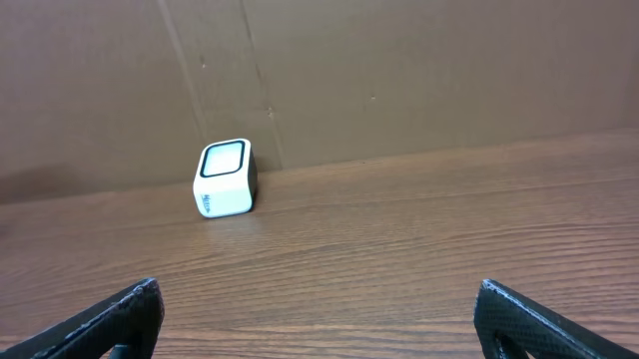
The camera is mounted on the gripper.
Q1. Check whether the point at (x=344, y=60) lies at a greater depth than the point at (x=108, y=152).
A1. no

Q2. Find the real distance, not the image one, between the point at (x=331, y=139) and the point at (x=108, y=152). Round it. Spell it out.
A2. forty-eight centimetres

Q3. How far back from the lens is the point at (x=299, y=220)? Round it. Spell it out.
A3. forty-seven centimetres

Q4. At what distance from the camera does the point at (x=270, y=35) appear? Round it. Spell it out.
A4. fifty-five centimetres

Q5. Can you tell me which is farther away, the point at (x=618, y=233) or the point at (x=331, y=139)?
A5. the point at (x=331, y=139)

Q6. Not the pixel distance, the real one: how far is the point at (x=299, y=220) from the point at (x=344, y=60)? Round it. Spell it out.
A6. twenty-eight centimetres

